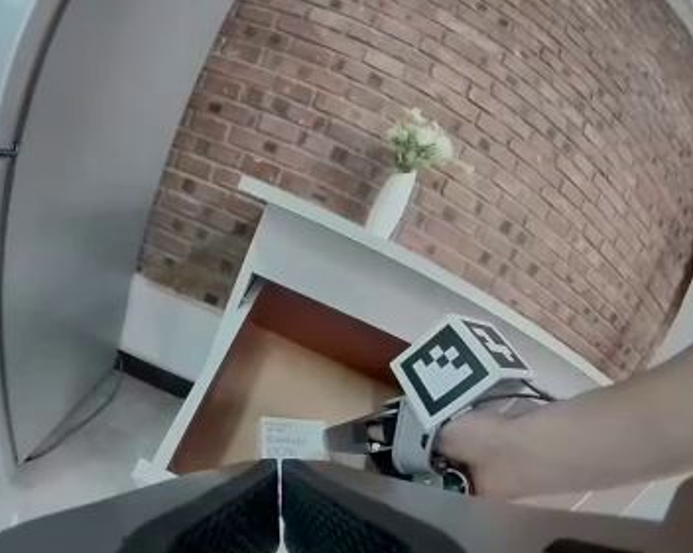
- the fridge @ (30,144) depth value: 246 mm.
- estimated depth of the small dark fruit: Small dark fruit not found.
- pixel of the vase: (392,199)
